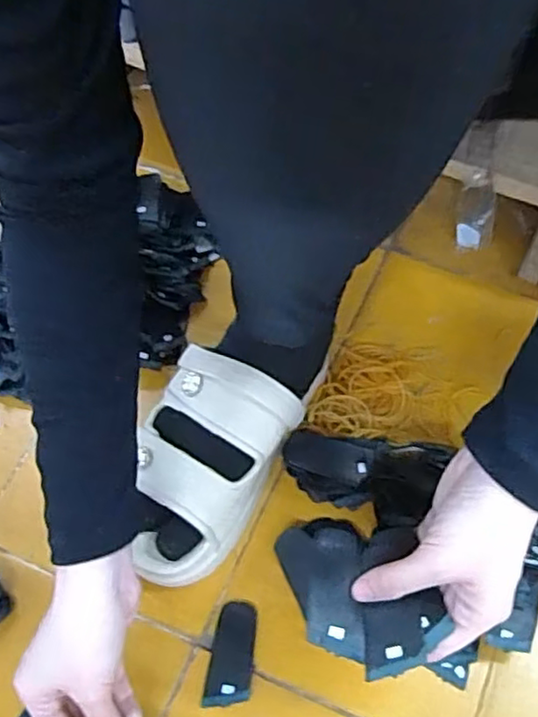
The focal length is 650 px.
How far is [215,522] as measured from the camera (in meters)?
0.446

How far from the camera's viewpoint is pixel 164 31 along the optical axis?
264 mm

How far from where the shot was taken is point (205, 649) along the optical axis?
44.8cm

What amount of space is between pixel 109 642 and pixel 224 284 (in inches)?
13.96

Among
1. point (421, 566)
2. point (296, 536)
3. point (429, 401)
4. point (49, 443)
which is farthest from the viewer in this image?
point (429, 401)

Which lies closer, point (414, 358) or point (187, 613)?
point (187, 613)

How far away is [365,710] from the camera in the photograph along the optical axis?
0.424 m

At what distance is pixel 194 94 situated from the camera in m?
0.280

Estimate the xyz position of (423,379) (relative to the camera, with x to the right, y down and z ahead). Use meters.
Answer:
(0.132, 0.020, 0.554)

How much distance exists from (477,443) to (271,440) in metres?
0.164

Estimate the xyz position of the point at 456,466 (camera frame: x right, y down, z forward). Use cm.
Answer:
(10.4, 6.0, 35.2)

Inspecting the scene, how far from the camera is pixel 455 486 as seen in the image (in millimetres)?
338

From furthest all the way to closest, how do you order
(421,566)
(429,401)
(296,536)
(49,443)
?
(429,401) → (296,536) → (49,443) → (421,566)

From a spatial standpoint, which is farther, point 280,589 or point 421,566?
point 280,589

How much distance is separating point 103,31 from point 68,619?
11.86 inches

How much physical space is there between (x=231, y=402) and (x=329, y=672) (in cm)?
20.6

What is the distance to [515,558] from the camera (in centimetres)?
32.1

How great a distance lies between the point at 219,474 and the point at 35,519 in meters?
0.166

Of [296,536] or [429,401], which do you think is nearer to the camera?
[296,536]

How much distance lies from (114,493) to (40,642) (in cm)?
9.9

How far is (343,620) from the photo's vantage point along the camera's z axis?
0.342m

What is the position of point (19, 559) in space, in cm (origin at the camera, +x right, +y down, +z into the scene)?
(-19.3, 15.6, 48.5)

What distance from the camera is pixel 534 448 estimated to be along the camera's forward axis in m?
0.313
